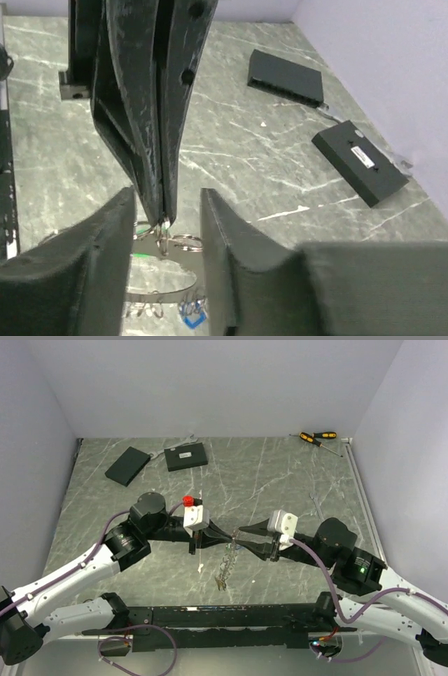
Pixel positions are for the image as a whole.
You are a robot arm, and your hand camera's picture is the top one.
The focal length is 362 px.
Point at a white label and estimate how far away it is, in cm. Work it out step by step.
Location: (365, 157)
Edge pixels: (354, 147), (372, 167)
Apparent size = √((372 - 354)² + (167 - 147)²) = 27 px
Physical size ≈ 4.7 cm
Distance = focal length × physical size / apparent size = 362 × 4.7 / 27 = 63.0 cm
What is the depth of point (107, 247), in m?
0.10
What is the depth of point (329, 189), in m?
0.62
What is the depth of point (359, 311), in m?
0.03
